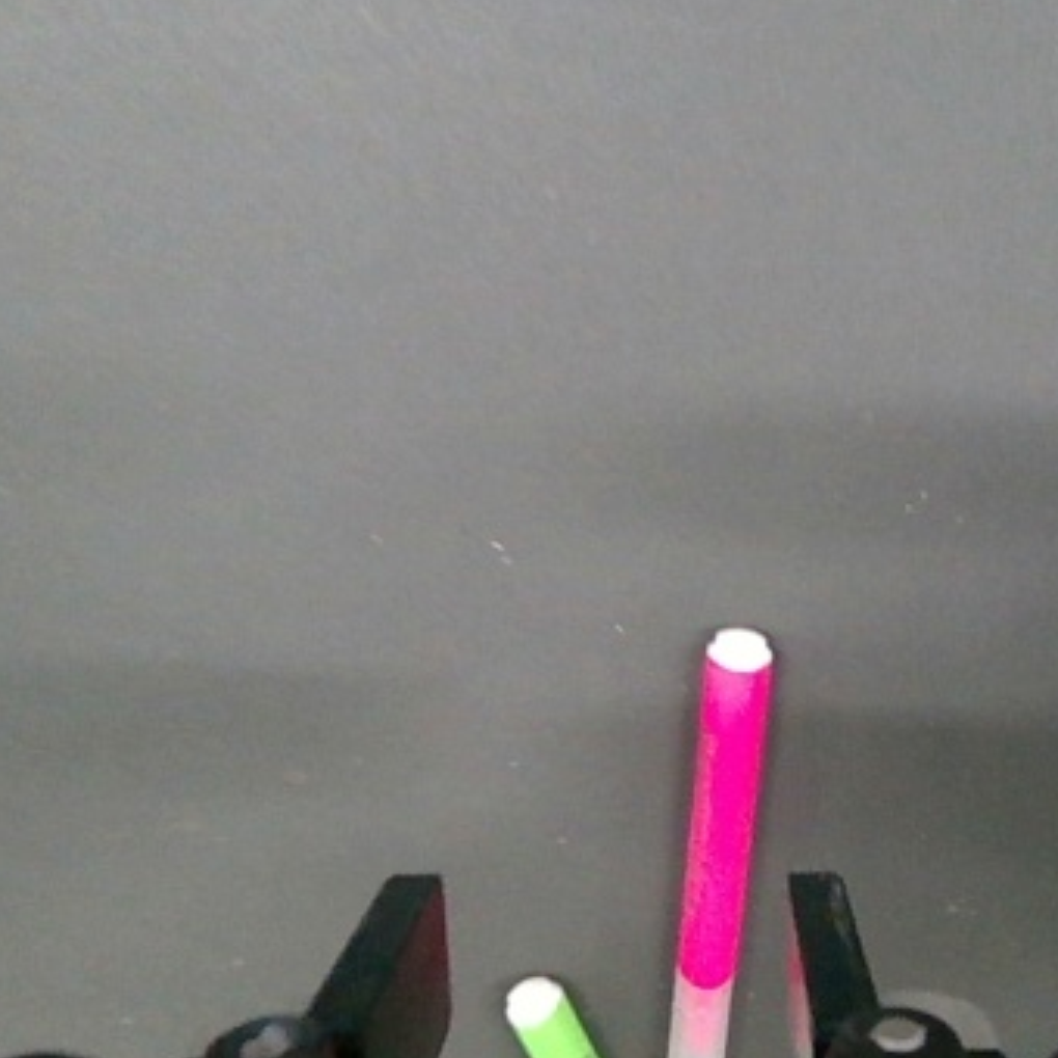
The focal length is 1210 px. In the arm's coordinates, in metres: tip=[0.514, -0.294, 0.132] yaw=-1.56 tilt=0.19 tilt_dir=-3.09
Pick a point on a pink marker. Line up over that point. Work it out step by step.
Pink marker: pixel (739, 655)
Spot straight below the gripper: (644, 630)
Error right in the picture ≈ 0.023 m
Error up in the picture ≈ -0.004 m
Picture right, in the arm's axes = (cos(yaw), sin(yaw)) = (cos(-1.56), sin(-1.56)) = (0.011, -1.000)
Picture up, in the arm's axes = (-sin(yaw), cos(yaw)) = (1.000, 0.011)
Move = error right × picture right + error up × picture up = 0.023 × (0.011, -1.000) + (-0.004) × (1.000, 0.011) = (-0.004, -0.023) m
Goal = tip + move = (0.514, -0.294) + (-0.004, -0.023) = (0.510, -0.317) m
Distance to move = √((-0.004)² + (-0.023)²) = 0.023 m
Lined up before moving (within 0.02 m)? 0.023 ≥ 0.02, so no
